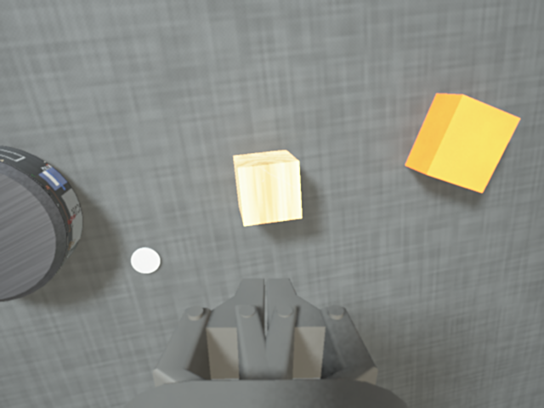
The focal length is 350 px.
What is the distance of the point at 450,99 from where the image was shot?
0.221 metres

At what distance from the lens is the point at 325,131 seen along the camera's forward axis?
0.232 metres

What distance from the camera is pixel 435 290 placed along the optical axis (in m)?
0.291

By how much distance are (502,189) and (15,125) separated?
33.3cm

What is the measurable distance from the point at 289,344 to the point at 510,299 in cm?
30.3

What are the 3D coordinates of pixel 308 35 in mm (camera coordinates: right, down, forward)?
(22, -101, 211)

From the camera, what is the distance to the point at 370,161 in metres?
0.244

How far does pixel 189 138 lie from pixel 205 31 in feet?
0.205

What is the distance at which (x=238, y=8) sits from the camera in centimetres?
20.0

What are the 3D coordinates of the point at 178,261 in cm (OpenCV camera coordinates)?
(-6.5, 4.0, 24.4)

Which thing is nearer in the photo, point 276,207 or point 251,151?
point 276,207

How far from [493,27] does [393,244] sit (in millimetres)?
160

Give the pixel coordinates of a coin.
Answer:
(145,260)

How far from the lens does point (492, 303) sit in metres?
0.307

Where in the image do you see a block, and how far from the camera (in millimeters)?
(268, 187), 201 millimeters

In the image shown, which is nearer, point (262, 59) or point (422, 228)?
point (262, 59)

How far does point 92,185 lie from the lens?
0.217m

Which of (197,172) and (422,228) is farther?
(422,228)

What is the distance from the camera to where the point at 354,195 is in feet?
0.821
